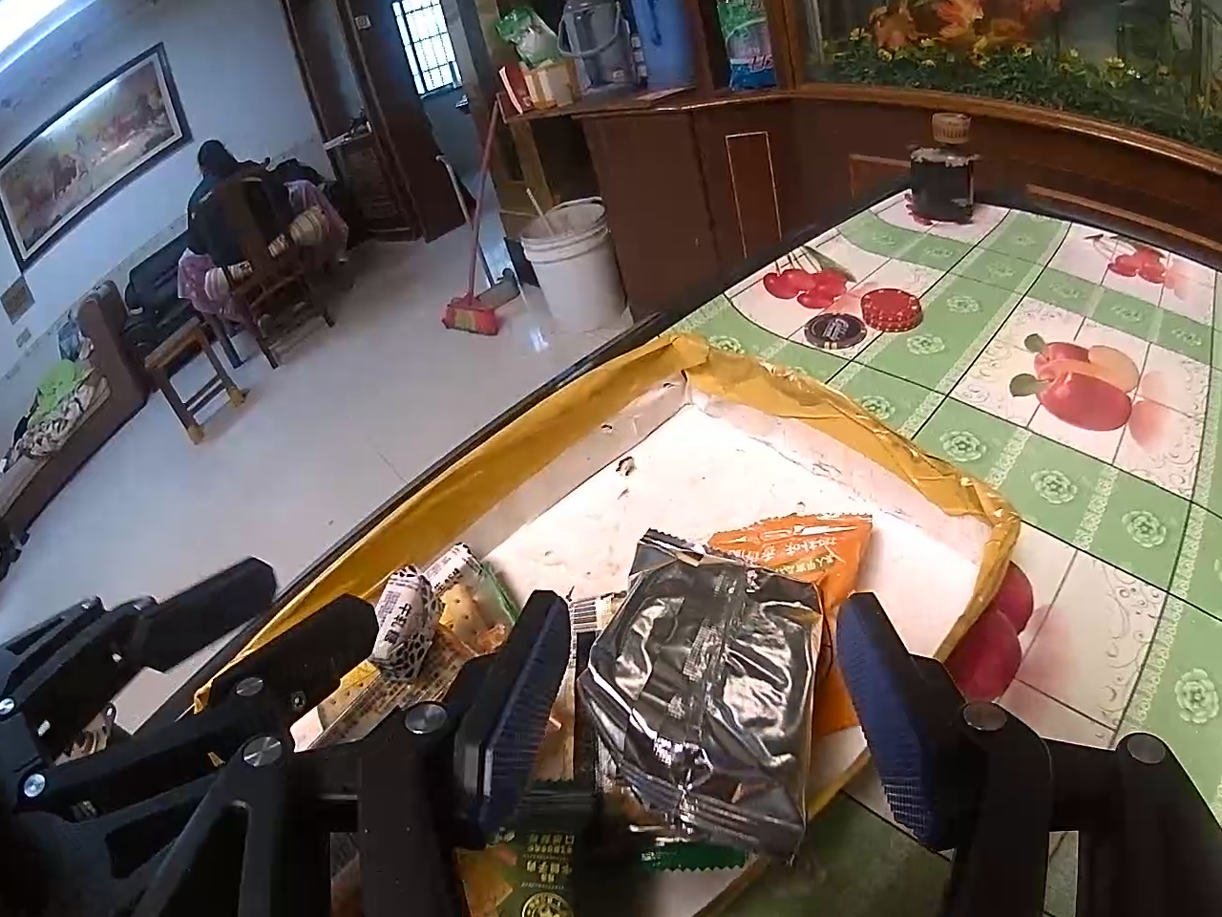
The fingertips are 78 millimetres off the table.
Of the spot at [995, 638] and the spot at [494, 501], the spot at [995, 638] is lower.
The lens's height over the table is 193 millimetres.
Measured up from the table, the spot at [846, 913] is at 0 millimetres.
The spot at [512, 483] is 23 millimetres above the table.
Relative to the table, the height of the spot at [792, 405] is 30 millimetres.
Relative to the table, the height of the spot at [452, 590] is 16 millimetres.
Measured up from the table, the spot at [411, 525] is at 36 millimetres.
